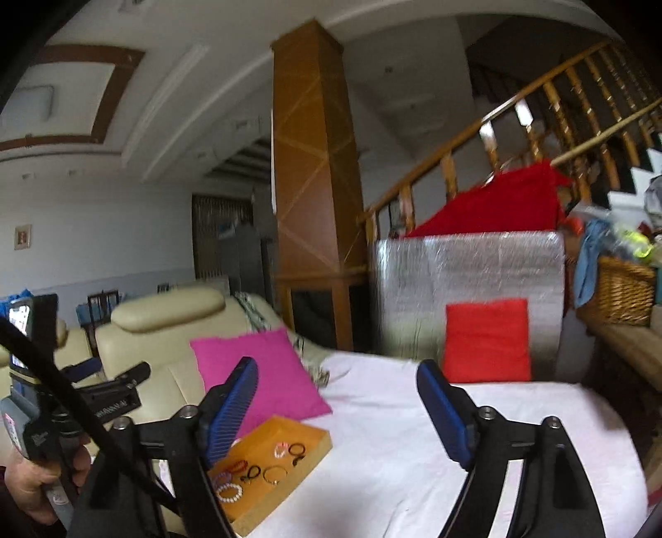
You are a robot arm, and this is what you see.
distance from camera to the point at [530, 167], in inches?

33.0

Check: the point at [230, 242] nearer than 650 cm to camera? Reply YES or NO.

YES

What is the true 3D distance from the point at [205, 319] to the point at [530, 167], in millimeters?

1649

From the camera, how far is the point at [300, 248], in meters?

1.295

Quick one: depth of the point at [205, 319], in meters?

0.969

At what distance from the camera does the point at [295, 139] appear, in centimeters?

121.9

